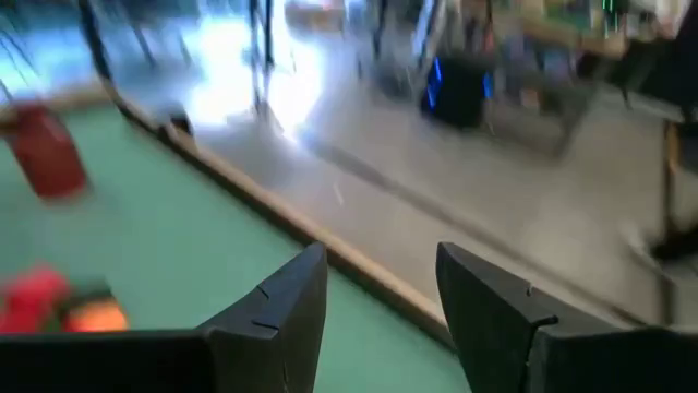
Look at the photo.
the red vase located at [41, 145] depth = 40.9 centimeters
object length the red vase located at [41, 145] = 11.6 centimeters
